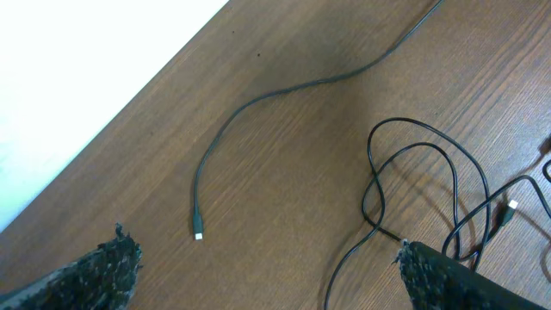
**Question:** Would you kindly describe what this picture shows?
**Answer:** Dark cables with small metal-tipped plugs lie on a wood-grain surface, with dark, rough-textured gripper fingers at the lower edges and a bright white area at the upper left.

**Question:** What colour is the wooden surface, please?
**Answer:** The wooden surface is brown.

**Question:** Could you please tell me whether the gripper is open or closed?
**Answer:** It is open.

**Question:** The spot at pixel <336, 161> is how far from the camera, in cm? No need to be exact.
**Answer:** The spot at pixel <336, 161> sits about 34 centimeters away.

